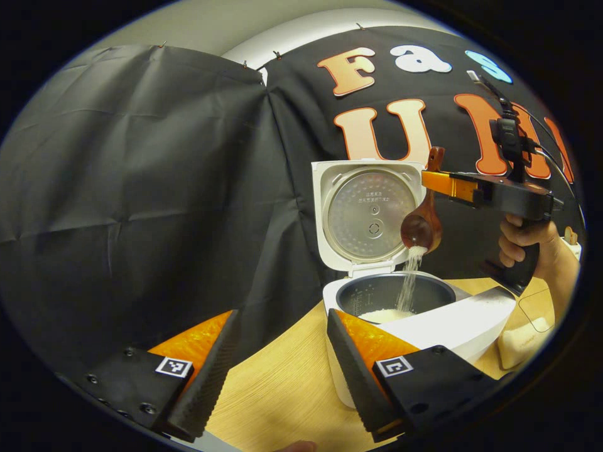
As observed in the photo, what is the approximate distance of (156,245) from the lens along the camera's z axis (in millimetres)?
441

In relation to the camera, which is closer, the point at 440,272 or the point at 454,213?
the point at 454,213

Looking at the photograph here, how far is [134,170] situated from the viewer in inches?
15.23

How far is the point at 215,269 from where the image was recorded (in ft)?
1.903

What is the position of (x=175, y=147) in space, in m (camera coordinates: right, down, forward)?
(-0.372, -0.272, 0.476)

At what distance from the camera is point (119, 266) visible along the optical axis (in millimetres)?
353

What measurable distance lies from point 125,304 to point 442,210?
3.141 ft

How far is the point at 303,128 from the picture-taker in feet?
2.541

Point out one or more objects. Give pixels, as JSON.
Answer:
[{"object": "pale wood-grain bench", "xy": [276, 389]}, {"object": "reddish-brown wooden spoon", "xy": [422, 223]}]

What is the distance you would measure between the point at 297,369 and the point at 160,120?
828 millimetres

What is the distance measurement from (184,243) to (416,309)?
617 millimetres

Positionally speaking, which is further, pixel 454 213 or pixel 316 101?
pixel 316 101

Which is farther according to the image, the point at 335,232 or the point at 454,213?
the point at 454,213

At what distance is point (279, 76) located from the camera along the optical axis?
2.542 ft

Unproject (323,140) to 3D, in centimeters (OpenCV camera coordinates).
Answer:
(9.2, -38.0, 72.7)

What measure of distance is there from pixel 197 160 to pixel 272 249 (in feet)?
1.448

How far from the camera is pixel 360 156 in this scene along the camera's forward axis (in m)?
0.607

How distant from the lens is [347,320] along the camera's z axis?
0.125m
